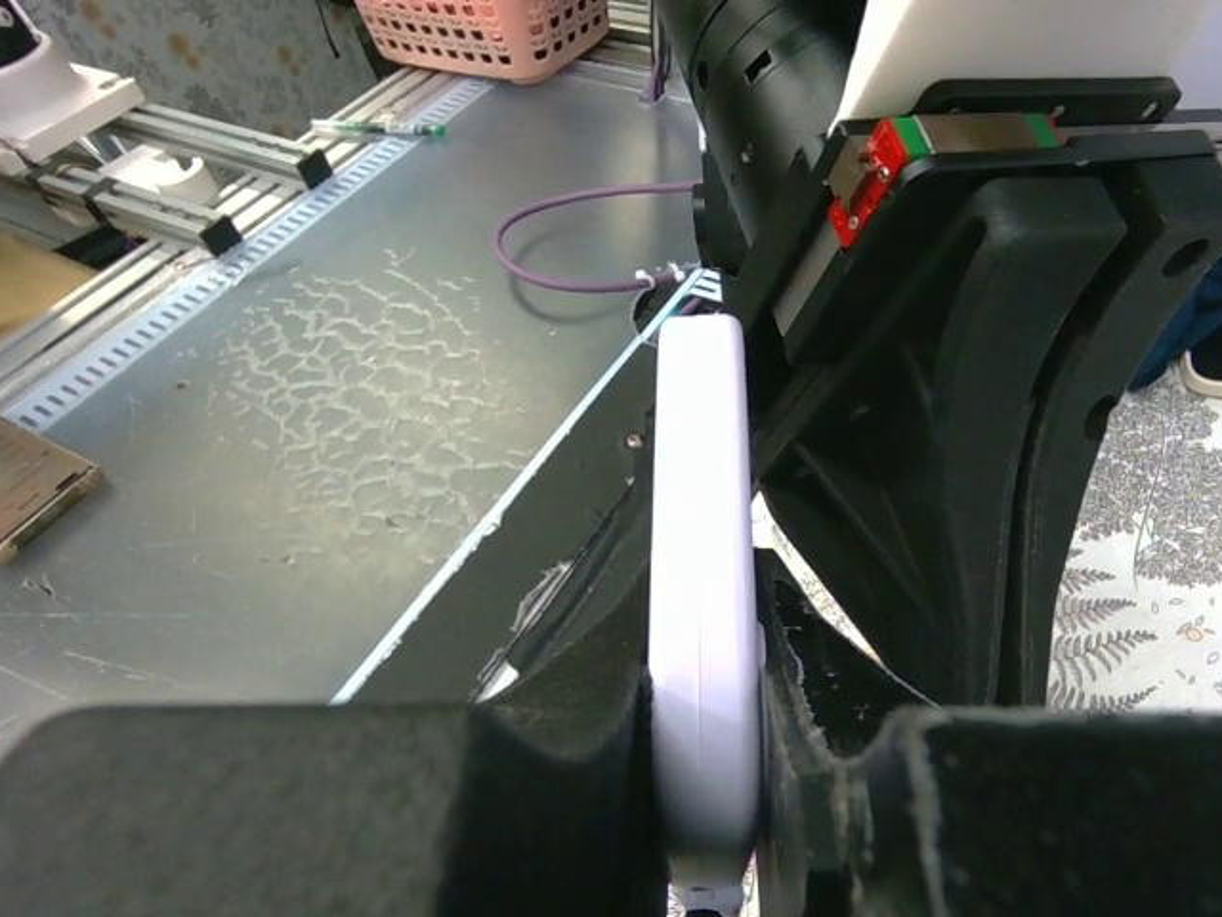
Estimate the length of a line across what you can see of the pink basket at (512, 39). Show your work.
True size ≈ 23.2 cm
Edge pixels: (375, 41), (596, 41)
Size in the image = 596 - 375 = 221 px
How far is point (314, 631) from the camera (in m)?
0.454
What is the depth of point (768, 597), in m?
0.116
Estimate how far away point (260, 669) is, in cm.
44.2
